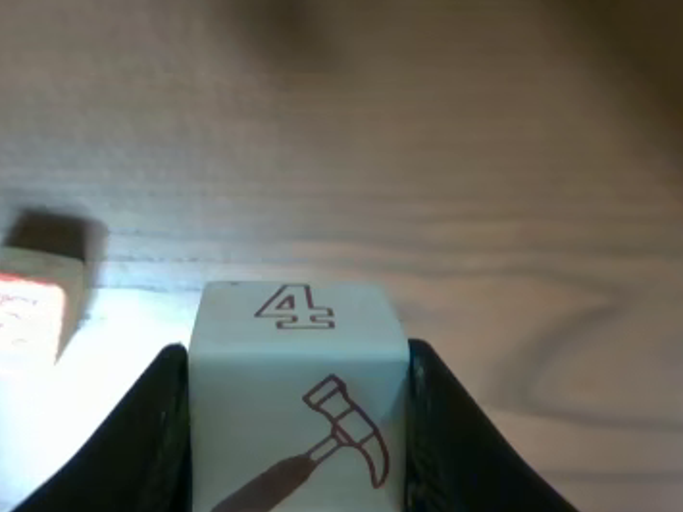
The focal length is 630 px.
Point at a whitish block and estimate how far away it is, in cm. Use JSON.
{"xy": [299, 345], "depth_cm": 8.3}
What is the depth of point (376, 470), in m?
0.084
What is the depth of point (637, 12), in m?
0.224
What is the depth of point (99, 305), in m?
0.217
